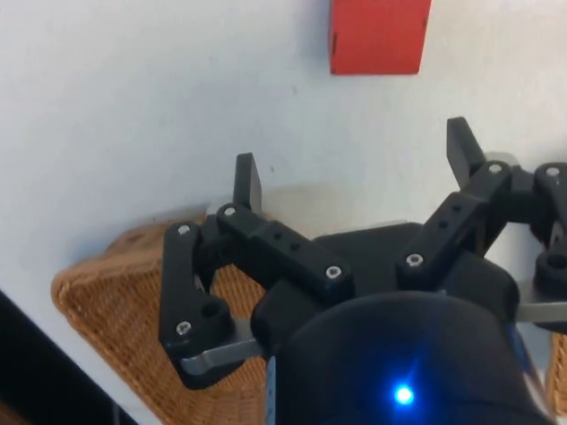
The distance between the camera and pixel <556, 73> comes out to fourteen inches.
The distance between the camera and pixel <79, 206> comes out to eighteen inches.
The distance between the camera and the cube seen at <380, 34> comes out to eleven inches.
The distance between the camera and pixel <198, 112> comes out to fifteen inches.
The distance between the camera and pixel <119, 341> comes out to nineteen inches.
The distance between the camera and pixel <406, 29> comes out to eleven inches.
